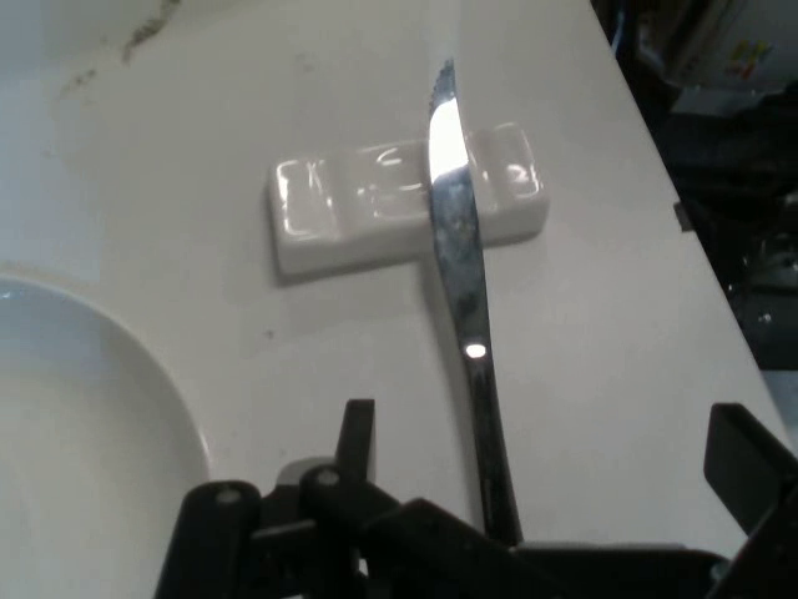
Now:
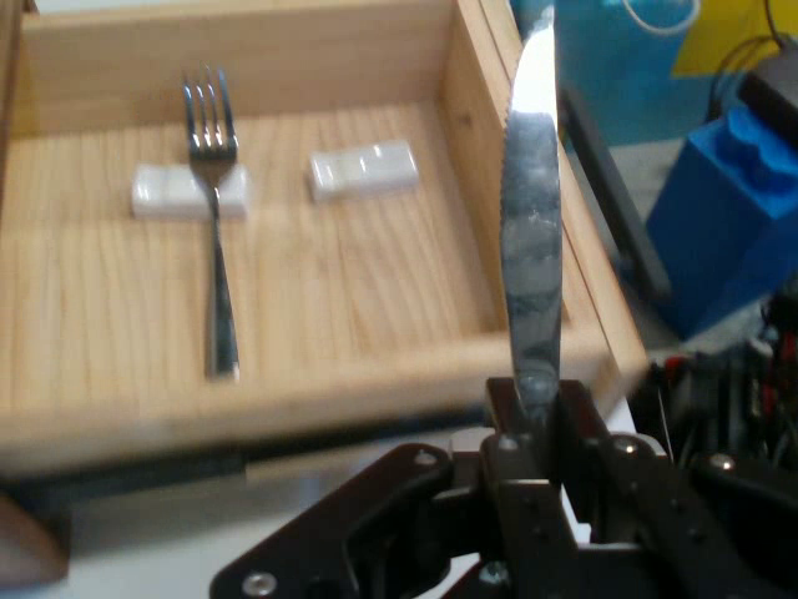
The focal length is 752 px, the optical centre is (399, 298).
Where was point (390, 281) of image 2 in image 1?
out of view
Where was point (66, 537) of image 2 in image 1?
out of view
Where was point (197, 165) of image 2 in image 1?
out of view
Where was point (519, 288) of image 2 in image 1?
moved
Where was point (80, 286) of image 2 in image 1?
out of view
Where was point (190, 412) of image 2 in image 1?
out of view
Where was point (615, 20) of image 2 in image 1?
out of view
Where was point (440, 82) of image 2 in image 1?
out of view
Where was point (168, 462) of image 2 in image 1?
out of view
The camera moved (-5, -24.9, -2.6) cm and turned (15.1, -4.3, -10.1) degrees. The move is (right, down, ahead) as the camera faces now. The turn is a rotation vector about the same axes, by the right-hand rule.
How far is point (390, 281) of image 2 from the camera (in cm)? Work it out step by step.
Match in image 1: out of view, so can't triangulate
Estimated depth ≈ 50.0 cm
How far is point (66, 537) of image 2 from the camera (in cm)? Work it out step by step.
Match in image 1: out of view, so can't triangulate
Estimated depth ≈ 42.1 cm
